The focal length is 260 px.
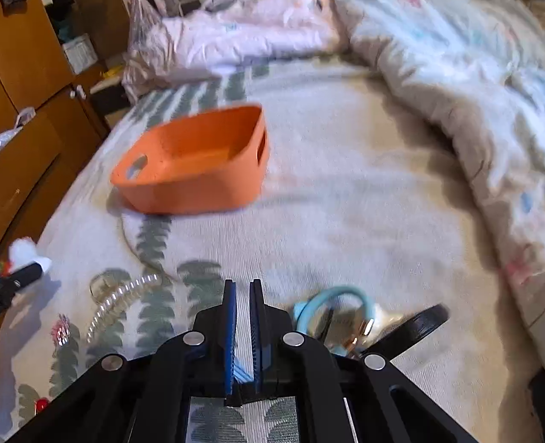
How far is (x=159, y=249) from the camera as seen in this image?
0.269 m

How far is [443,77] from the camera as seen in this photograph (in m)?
0.322

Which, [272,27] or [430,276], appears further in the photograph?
[272,27]

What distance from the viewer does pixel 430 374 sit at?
15.1 cm

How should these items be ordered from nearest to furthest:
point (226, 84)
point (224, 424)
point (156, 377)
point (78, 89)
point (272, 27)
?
point (156, 377) < point (224, 424) < point (226, 84) < point (272, 27) < point (78, 89)

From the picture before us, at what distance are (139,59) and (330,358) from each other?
885 mm

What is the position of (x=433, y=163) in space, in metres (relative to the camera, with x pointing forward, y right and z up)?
(0.284, 0.206, 0.071)

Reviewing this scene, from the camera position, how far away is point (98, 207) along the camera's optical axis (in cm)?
34.4

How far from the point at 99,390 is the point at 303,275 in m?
0.184

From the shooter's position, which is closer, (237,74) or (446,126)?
(446,126)

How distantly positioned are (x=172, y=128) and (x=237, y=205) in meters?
0.182

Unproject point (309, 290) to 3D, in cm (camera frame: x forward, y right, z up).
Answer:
(21.4, 3.1, -5.7)

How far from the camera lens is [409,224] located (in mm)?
238

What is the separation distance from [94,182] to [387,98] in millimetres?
564

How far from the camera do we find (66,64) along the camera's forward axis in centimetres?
89.0

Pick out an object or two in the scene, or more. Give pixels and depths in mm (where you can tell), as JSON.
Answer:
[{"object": "black strap", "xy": [417, 324], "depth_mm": 156}, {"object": "hair ring", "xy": [331, 298]}, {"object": "orange basket", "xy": [195, 200], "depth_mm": 277}]

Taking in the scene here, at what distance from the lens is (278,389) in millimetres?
67

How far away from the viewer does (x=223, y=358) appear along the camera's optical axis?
2.87 inches
